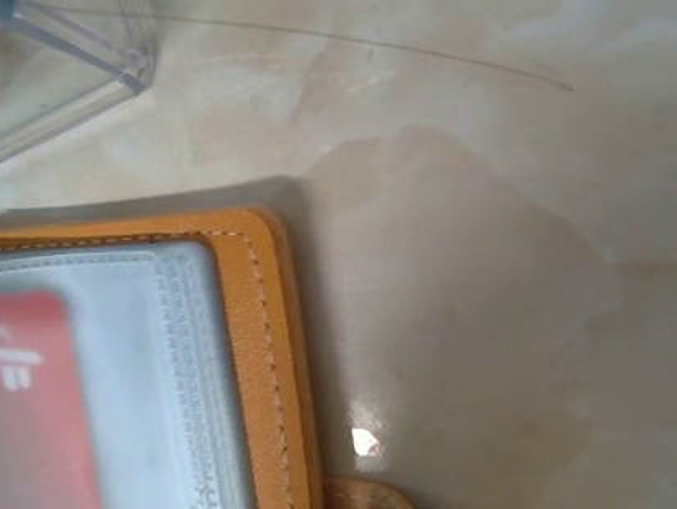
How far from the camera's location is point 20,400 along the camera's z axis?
104mm

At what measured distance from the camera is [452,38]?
0.076m

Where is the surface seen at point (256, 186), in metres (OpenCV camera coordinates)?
(-0.011, -0.009, 0.091)

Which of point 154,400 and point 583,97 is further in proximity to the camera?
point 154,400

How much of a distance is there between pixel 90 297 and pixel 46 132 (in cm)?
2.9

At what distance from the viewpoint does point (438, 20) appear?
77mm

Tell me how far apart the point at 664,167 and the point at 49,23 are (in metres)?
0.089

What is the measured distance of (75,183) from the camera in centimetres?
10.5

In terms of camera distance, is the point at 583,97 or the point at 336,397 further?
the point at 336,397

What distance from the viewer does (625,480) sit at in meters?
0.075

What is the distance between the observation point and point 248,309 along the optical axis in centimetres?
8.7

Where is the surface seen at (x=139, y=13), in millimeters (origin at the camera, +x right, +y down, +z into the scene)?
(-28, -33, 95)

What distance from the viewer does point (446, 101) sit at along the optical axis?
0.078 metres

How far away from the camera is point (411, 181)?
81mm

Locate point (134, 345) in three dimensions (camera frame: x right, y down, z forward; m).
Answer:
(-0.029, 0.013, 0.093)

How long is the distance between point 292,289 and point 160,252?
19mm

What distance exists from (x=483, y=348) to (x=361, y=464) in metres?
0.026

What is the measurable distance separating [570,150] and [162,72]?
2.26 inches

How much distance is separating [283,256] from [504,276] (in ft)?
0.096

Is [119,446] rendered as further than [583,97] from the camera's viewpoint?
Yes

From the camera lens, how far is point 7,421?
106 mm
